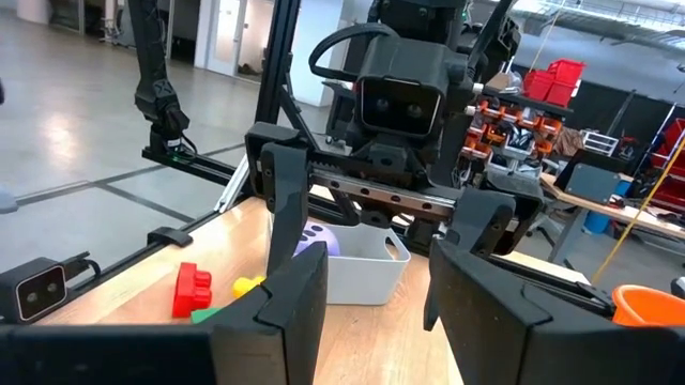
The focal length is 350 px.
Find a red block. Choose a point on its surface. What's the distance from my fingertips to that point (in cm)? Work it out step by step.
Where the fingertips would meet: pixel (377, 253), depth: about 10.9 cm
Red block: pixel (194, 279), depth: about 40.8 cm
Ahead = object depth - fingertip depth = 40.8 - 10.9 = 29.9 cm
Right of the fingertips: about -18.8 cm
Down from the fingertips: about 8.3 cm
Distance = sqrt(ahead^2 + right^2 + down^2) = sqrt(29.9^2 + (-18.8)^2 + 8.3^2) = 36.3 cm
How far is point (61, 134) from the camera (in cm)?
281.5
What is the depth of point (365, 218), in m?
0.245
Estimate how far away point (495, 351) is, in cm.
6.8
